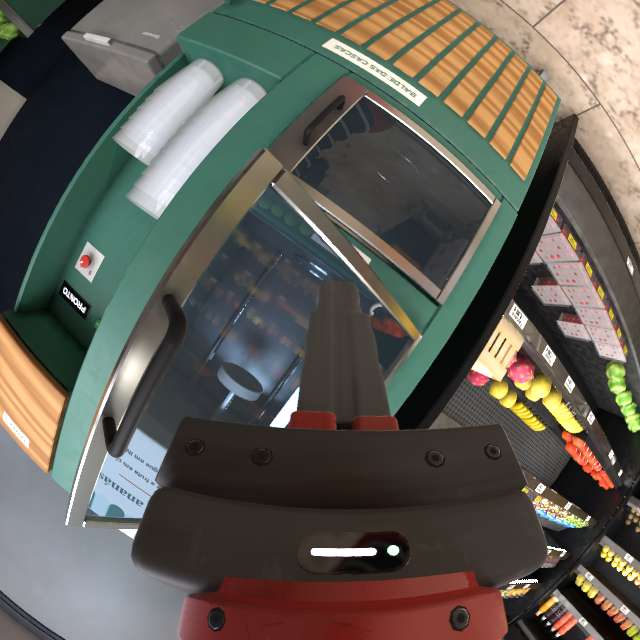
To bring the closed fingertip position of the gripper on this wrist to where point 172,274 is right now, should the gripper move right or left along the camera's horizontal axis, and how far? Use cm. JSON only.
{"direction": "left", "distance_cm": 11.0}

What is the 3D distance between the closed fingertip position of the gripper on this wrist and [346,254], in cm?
11.6

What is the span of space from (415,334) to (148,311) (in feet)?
1.27

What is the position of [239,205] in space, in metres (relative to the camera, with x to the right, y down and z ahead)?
(-0.056, -0.079, 0.185)

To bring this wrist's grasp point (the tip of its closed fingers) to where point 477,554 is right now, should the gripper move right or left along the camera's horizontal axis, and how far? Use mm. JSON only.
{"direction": "right", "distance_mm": 18}

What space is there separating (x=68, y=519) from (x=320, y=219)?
16.74 inches

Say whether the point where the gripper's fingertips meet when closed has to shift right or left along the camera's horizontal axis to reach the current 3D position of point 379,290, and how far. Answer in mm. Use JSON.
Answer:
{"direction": "right", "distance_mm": 59}

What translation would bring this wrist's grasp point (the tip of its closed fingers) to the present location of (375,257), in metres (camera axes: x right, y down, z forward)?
(0.081, -0.088, 0.296)

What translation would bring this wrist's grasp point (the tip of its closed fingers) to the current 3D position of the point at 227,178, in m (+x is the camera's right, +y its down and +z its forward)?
(-0.162, -0.217, 0.253)

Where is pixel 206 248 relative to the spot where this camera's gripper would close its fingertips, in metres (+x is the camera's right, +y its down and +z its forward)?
(-0.088, -0.034, 0.018)

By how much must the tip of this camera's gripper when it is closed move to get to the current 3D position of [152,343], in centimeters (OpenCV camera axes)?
(-13.3, 3.2, 2.2)

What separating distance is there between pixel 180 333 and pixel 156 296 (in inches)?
1.71

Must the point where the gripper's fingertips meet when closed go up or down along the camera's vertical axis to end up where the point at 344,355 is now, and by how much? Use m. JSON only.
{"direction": "down", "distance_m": 0.028}

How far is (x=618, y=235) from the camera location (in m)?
0.63

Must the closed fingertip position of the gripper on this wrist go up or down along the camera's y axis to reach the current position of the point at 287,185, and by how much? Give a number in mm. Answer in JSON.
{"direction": "up", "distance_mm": 85}

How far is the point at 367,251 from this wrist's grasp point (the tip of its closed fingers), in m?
0.32

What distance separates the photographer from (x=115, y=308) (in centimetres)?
41.8

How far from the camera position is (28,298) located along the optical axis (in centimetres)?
46.4

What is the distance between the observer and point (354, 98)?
0.41m

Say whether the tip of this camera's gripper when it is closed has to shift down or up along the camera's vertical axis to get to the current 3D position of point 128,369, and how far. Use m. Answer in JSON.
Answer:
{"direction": "down", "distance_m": 0.052}
